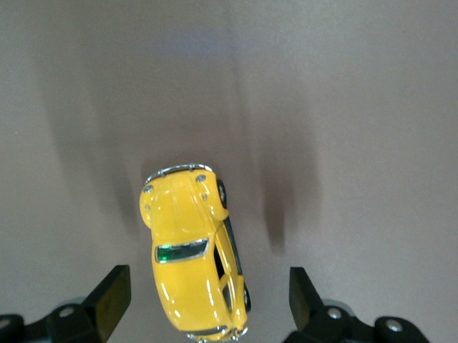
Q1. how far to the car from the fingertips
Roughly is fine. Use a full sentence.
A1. From the end effector fingertips to the car it is 0.03 m.

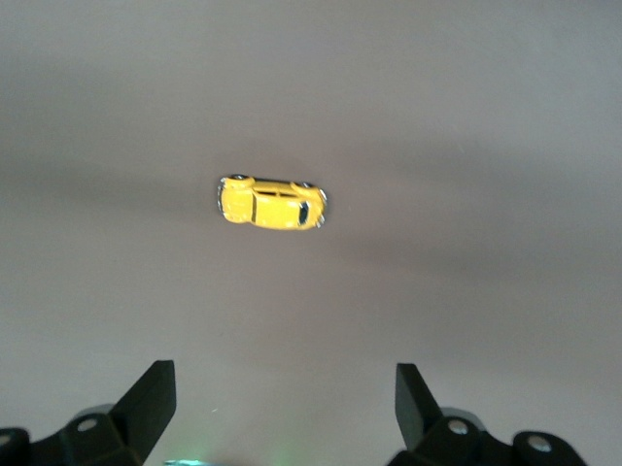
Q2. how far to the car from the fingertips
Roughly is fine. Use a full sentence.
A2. From the end effector fingertips to the car it is 0.22 m.

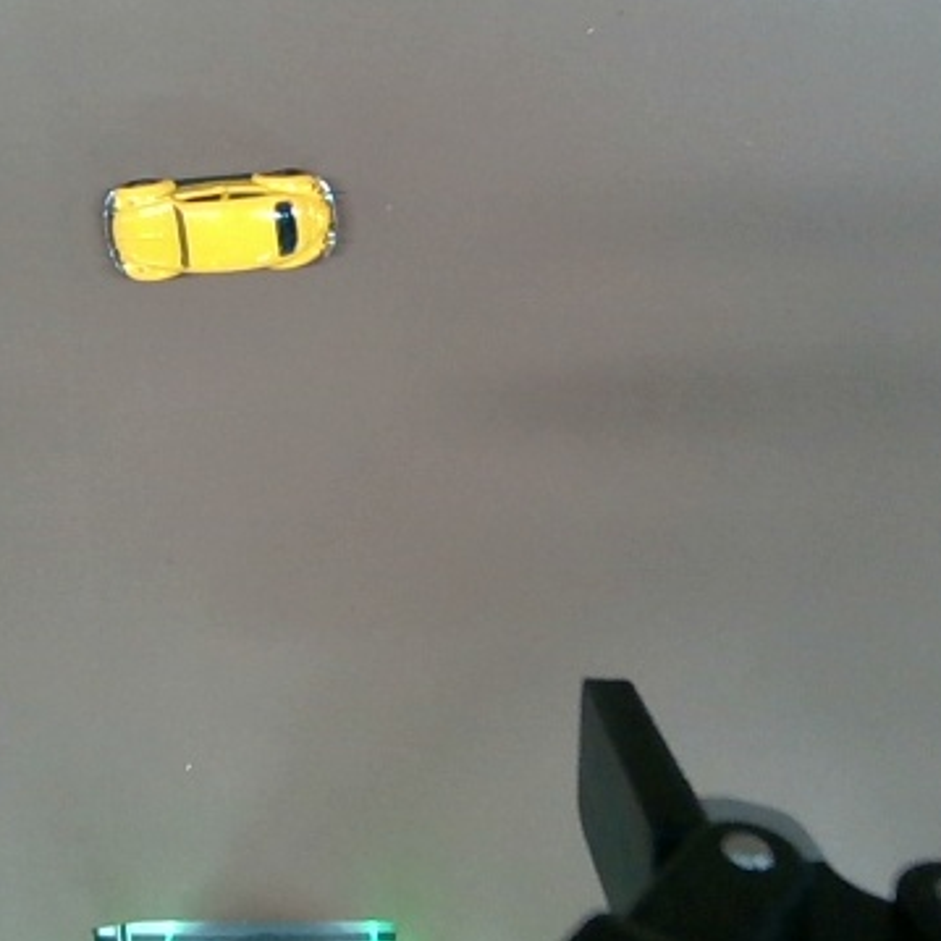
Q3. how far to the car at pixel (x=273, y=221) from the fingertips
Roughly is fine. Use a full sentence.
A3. From the end effector fingertips to the car at pixel (x=273, y=221) it is 0.33 m.

